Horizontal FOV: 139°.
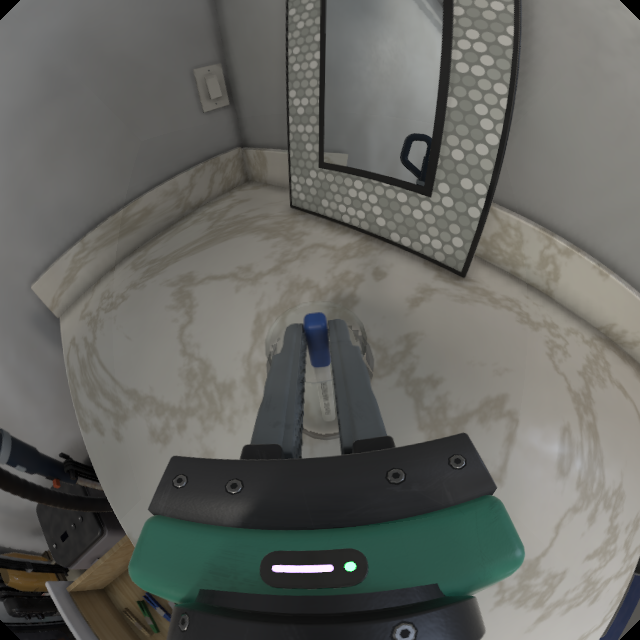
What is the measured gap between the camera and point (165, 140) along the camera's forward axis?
0.43 metres

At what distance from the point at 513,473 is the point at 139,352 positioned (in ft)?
1.61

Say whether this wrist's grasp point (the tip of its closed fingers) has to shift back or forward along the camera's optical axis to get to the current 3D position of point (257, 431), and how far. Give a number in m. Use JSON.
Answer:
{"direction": "back", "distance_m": 0.087}

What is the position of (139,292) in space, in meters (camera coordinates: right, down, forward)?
(-0.332, -0.051, 0.406)

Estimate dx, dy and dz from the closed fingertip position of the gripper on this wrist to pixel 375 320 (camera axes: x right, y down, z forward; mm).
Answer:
(71, -8, 154)

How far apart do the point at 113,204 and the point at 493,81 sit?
0.71 metres

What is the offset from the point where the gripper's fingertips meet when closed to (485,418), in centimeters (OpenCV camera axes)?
(17.7, 9.6, 6.1)

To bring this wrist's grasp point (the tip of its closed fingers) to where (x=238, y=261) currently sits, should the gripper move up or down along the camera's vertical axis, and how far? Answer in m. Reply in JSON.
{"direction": "up", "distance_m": 0.107}

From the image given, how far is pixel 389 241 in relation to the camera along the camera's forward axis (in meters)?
0.41

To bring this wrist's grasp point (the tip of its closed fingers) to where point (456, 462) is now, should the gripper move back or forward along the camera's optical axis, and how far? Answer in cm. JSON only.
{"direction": "back", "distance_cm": 11.9}

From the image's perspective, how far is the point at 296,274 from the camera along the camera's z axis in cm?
38.7

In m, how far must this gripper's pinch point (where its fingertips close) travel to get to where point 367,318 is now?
0.17

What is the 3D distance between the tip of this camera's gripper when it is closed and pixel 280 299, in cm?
20.0

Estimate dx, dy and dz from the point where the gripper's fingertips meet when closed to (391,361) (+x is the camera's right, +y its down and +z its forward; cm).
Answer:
(8.2, 3.8, 11.7)

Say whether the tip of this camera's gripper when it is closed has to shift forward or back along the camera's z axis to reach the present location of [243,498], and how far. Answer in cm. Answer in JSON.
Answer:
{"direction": "back", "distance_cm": 12.0}

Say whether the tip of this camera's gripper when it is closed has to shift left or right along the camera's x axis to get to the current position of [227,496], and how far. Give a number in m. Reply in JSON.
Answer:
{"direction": "left", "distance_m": 0.019}

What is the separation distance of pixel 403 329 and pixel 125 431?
1.222ft

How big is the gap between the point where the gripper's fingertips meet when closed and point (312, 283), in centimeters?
21.3

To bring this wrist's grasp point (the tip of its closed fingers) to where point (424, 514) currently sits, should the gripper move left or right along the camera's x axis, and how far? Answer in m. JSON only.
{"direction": "right", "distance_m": 0.023}

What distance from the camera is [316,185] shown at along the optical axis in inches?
17.26
